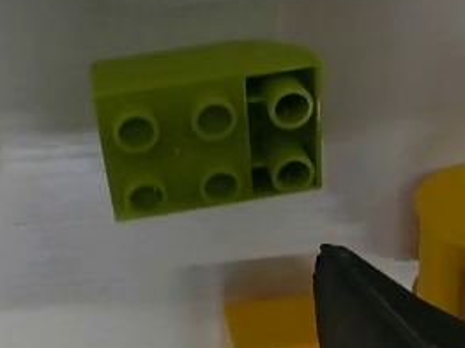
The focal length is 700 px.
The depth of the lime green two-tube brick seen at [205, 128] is 14 cm.
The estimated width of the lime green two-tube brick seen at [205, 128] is 4 cm.
